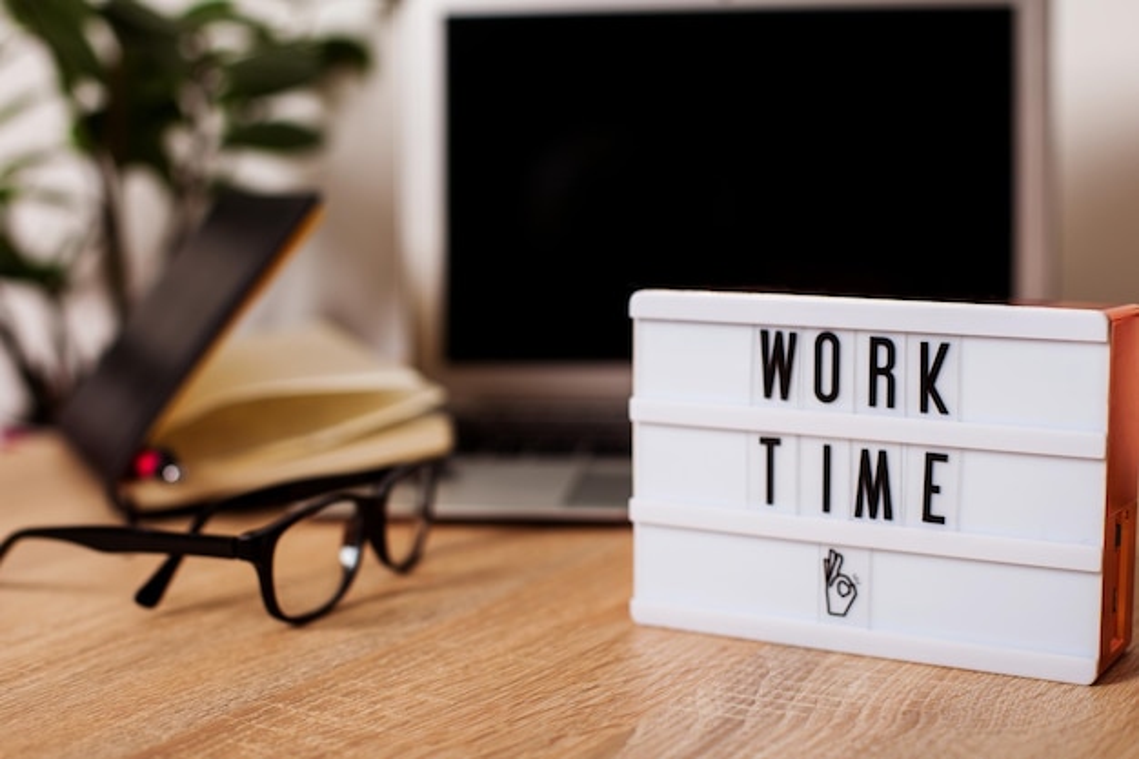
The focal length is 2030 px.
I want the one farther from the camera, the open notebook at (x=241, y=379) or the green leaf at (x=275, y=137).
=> the green leaf
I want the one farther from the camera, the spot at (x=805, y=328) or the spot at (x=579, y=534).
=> the spot at (x=579, y=534)
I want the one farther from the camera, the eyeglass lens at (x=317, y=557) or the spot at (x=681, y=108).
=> the spot at (x=681, y=108)
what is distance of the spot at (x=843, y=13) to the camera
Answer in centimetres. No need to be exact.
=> 98 cm
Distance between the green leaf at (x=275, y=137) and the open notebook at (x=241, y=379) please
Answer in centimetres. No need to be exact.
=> 21 cm
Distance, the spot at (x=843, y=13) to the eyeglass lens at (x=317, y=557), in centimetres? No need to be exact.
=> 38 cm
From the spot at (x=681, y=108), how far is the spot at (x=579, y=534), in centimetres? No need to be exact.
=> 26 cm
